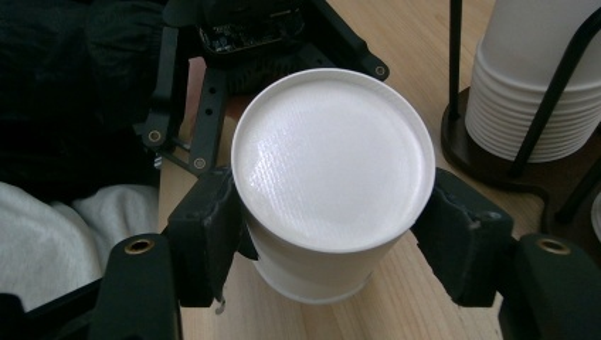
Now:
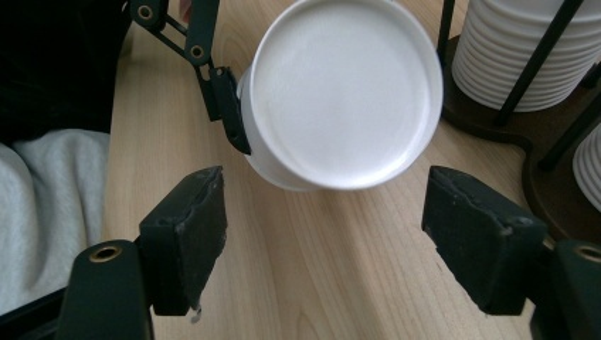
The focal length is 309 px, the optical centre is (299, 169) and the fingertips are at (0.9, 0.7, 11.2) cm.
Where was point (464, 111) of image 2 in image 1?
[479, 163]
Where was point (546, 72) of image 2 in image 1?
[552, 130]
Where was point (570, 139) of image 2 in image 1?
[586, 189]
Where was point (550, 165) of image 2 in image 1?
[568, 217]
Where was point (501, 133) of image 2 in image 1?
[516, 184]
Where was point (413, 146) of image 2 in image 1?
[412, 208]
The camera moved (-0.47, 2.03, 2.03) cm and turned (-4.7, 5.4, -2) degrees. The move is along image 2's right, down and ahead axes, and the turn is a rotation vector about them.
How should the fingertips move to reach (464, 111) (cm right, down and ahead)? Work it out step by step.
Match in image 1: (479, 163)
Lens distortion: small
With the camera's turn undone = (479, 163) rotated by (4.7, -5.4, 2) degrees = (443, 144)
Disparity in y = 144 − 111 = 33 px
Pixels from centre = 144 − 169 = -25 px
Depth = (focal length × move down − pixels from centre × move ahead) / disparity = (309 × 2.03 − (-25) × 2.03) / 33 = (627.27 − (-50.75)) / 33 = 678.02 / 33 = 20.5 cm
Right of the camera = (x − centre x) × depth / focal length = (464 − 299) × 20.5 / 309 = 10.9 cm
Down from the camera = (y − centre y) × depth / focal length = (111 − 169) × 20.5 / 309 = -3.8 cm
Offset = (right, down, depth) − fingertips = (10.9, -3.8, 20.5) − (0.9, 0.7, 11.2) = (10.0, -4.5, 9.3) cm
Between the fingers? no
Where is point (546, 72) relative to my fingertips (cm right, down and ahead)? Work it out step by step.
Match in image 1: (552, 130)
Lens distortion: small
With the camera's turn undone = (552, 130) rotated by (4.7, -5.4, 2) degrees = (511, 115)
Disparity in y = 115 − 72 = 43 px
Pixels from centre = 115 − 169 = -54 px
Depth = (focal length × move down − pixels from centre × move ahead) / disparity = (309 × 2.03 − (-54) × 2.03) / 43 = (627.27 − (-109.62)) / 43 = 736.89 / 43 = 17.1 cm
Right of the camera = (x − centre x) × depth / focal length = (546 − 299) × 17.1 / 309 = 13.7 cm
Down from the camera = (y − centre y) × depth / focal length = (72 − 169) × 17.1 / 309 = -5.4 cm
Offset = (right, down, depth) − fingertips = (13.7, -5.4, 17.1) − (0.9, 0.7, 11.2) = (12.8, -6.1, 5.9) cm
Between the fingers? no
